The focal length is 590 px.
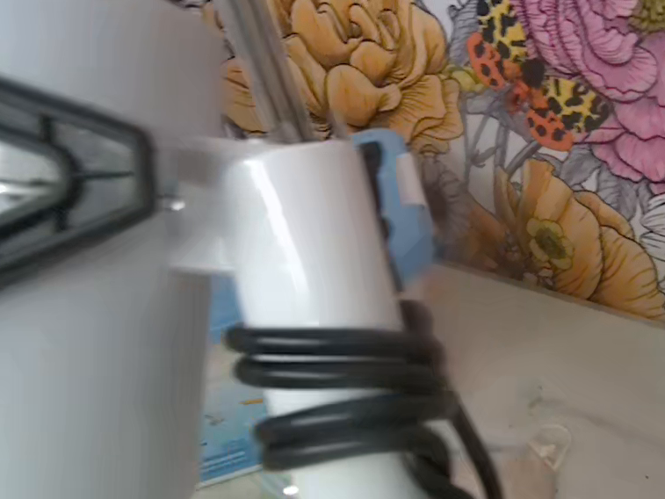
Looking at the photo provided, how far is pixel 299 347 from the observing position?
0.133 m

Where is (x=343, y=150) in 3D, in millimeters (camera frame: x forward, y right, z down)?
(138, 4, -20)

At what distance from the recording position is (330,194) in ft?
0.443

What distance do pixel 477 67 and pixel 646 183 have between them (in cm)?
19.0

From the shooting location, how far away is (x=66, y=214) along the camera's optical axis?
122 millimetres

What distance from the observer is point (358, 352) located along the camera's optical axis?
130mm

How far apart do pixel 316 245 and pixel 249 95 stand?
2.136ft

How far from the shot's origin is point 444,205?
68.4 centimetres

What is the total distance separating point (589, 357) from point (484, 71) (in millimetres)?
272

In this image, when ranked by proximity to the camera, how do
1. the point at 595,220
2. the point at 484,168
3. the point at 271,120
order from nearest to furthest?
the point at 595,220, the point at 484,168, the point at 271,120

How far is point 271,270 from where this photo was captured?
13.6 cm

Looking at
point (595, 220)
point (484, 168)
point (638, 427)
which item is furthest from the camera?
point (484, 168)

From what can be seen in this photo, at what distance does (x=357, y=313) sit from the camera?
135mm

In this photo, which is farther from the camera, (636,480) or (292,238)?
(636,480)

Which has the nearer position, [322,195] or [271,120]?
[322,195]

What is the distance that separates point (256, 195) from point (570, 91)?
0.438m

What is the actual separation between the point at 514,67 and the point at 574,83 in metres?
0.061

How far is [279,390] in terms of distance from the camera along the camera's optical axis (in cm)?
13.5

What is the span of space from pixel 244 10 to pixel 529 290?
0.428m

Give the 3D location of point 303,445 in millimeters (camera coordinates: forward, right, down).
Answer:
(131, -5, 39)

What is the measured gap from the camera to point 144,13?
13.4 centimetres

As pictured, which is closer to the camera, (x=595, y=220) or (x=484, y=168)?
(x=595, y=220)

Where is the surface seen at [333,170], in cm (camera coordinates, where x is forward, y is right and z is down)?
(13.6, 0.1, -1.6)
